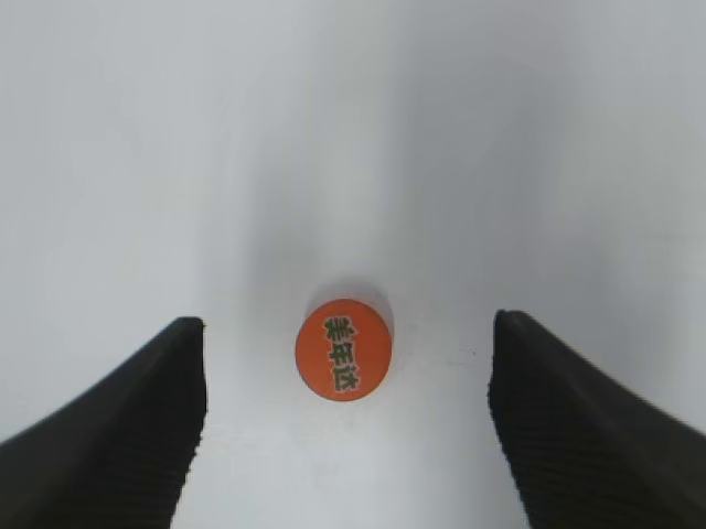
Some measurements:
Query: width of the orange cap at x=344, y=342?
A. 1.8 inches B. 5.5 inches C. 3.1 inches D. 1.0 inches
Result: D. 1.0 inches
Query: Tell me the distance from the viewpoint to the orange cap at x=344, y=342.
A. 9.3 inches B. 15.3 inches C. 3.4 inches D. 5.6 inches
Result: D. 5.6 inches
